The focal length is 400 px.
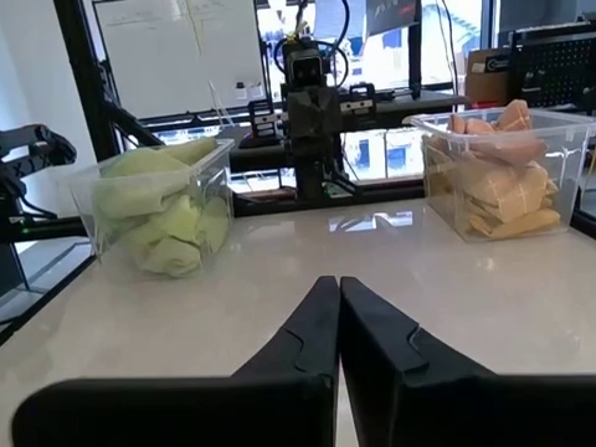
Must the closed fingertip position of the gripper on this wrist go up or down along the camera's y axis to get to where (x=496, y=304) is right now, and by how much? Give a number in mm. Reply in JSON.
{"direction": "down", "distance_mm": 64}

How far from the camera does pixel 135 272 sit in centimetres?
55.8

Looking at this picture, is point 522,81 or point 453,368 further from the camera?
point 522,81

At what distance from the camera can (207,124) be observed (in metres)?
3.190

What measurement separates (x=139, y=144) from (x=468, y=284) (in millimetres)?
589

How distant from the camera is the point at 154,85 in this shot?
10.323 ft

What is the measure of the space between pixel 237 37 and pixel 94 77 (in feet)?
8.562

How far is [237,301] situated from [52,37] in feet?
10.703

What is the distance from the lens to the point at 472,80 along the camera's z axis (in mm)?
2213

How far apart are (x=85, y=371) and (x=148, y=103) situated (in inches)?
124.83

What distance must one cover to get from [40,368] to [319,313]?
16.56 inches

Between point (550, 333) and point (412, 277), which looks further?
point (412, 277)

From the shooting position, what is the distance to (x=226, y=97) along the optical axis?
3.151 meters

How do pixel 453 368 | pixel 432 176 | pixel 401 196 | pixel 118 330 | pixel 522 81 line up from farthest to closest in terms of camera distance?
pixel 522 81, pixel 401 196, pixel 432 176, pixel 118 330, pixel 453 368

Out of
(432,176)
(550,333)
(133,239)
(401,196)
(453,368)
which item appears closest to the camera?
(453,368)

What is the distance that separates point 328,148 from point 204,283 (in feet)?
1.122

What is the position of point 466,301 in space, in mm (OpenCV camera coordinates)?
(177, 82, 422)

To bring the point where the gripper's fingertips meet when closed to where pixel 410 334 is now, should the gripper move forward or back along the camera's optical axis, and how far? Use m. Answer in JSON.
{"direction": "back", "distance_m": 0.037}

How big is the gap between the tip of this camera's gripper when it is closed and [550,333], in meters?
0.339

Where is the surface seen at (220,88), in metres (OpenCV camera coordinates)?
(-0.596, -1.041, 3.129)

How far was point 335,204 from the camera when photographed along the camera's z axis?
0.762 metres

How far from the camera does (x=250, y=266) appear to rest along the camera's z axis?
56.1cm

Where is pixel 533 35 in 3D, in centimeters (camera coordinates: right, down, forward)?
(119.2, -95.3, 201.5)

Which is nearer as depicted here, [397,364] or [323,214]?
[397,364]

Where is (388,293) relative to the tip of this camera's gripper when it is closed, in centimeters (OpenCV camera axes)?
(8.9, 6.0, 34.4)

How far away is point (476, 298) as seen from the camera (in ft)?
1.396

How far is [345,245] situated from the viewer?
0.595 meters
